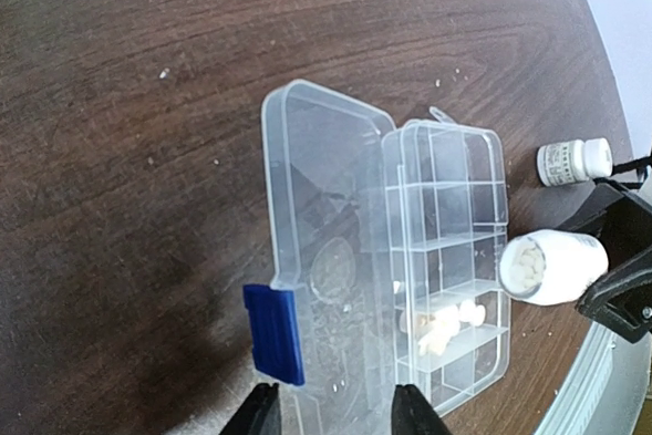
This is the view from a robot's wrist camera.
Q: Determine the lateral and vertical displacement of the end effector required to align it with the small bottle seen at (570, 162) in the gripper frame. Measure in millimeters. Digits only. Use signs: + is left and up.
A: (-154, 28)
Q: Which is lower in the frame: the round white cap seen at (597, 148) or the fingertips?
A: the fingertips
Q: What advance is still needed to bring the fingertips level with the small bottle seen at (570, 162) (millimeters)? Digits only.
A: 144
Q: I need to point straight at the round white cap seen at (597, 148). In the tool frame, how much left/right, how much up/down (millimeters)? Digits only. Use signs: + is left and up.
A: (-169, 41)
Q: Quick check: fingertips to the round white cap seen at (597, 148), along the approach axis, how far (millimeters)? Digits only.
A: 136
